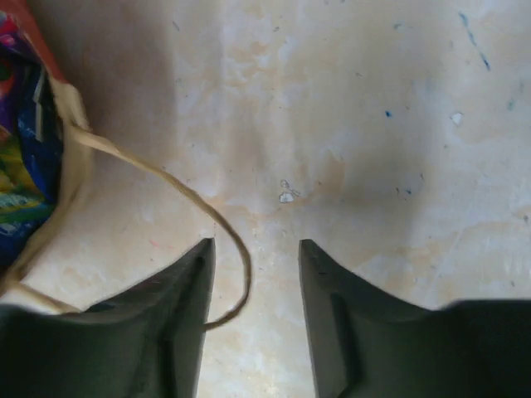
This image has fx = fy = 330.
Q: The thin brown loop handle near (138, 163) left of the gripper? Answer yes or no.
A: yes
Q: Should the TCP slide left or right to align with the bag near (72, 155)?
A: left
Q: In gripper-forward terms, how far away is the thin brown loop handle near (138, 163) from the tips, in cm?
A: 8.4 centimetres
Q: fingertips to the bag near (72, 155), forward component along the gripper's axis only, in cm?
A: 8.4 centimetres
